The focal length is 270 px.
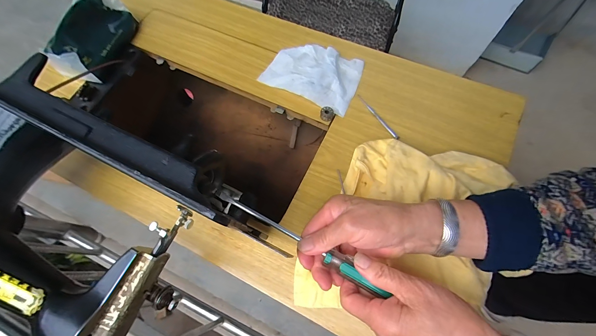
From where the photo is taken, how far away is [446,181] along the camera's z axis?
13.40 inches

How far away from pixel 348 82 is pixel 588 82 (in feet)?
4.83

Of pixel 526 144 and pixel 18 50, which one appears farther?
pixel 18 50

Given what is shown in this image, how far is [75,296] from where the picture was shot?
26.6cm

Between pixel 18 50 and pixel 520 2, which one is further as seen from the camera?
pixel 18 50

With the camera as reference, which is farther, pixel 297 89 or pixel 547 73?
pixel 547 73

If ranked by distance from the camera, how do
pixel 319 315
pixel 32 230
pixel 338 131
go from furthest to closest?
pixel 32 230 → pixel 338 131 → pixel 319 315

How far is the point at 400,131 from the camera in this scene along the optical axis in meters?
0.42

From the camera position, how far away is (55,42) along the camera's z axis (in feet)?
1.40

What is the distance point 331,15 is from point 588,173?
88.7 centimetres

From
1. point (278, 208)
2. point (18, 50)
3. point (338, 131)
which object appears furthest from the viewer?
point (18, 50)

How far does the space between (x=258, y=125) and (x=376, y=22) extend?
576 millimetres

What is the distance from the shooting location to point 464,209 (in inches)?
10.89

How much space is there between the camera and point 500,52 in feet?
4.07

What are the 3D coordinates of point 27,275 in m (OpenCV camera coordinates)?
(-0.271, 0.107, 0.275)

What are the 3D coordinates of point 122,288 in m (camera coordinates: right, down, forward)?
(-0.171, 0.116, 0.266)

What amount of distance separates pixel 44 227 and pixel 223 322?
624 mm

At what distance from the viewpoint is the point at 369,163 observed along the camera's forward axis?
382 mm

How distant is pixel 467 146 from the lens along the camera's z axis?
0.40 metres

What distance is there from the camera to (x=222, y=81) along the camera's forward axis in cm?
47.9

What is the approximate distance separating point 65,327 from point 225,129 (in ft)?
1.54

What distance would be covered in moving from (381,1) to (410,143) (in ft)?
2.48

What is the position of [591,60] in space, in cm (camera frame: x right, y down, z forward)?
(133.1, -48.7, 124.4)
